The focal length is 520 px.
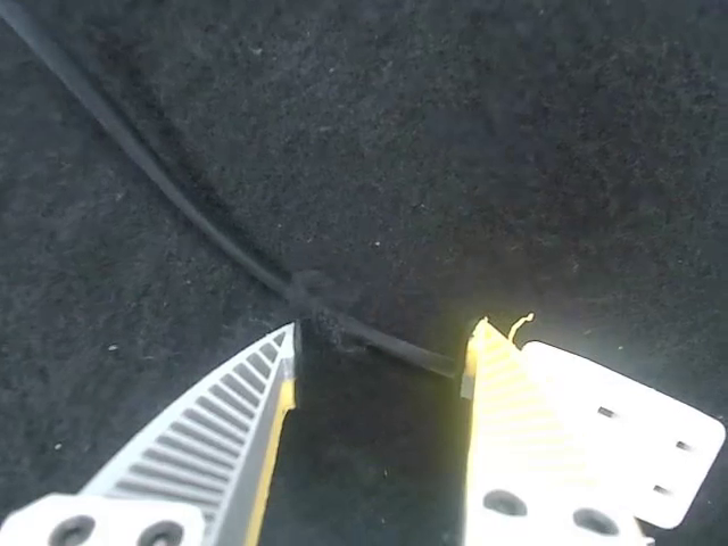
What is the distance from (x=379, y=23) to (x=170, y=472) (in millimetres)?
105

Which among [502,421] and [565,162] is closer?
[502,421]

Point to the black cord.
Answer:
(171, 195)

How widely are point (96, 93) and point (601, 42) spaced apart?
12.3cm

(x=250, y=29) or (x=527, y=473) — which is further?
(x=250, y=29)

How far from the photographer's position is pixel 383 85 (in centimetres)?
12.5

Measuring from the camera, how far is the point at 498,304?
13.6 centimetres

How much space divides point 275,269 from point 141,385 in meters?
0.042

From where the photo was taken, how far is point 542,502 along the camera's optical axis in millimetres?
75

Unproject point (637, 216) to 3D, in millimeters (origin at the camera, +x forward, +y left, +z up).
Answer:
(139, -76, 13)

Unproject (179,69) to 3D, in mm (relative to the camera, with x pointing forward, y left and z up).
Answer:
(118, 39, 44)

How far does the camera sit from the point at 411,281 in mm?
131

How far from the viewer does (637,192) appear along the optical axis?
0.138 m

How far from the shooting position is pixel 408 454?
13.6 cm

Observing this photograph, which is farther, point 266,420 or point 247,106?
point 247,106

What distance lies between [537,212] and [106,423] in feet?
0.390

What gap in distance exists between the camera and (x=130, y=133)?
11.8 cm

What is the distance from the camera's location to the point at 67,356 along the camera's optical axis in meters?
0.122
